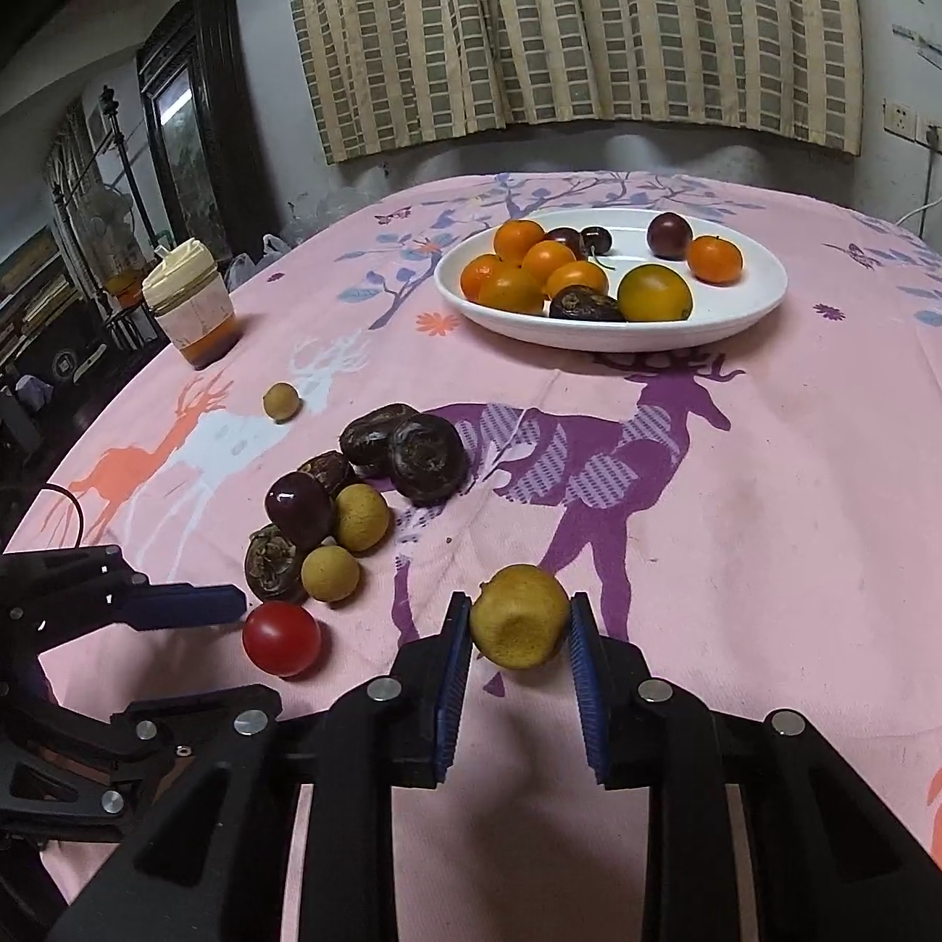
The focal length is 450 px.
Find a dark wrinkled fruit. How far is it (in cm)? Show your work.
Location: (427, 456)
Edges: (410, 417), (441, 500)
Span in the image = √((441 - 410)² + (500 - 417)²) = 89 px
Physical span ≈ 3.9 cm
Distance from the camera = focal length × physical span / span in the image = 450 × 3.9 / 89 = 19.7 cm
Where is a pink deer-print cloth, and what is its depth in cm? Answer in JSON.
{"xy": [838, 511], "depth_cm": 15.5}
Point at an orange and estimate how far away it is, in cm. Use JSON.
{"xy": [713, 259], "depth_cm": 27.1}
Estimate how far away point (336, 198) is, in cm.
104.0
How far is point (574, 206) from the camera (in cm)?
43.7
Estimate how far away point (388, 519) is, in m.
0.183
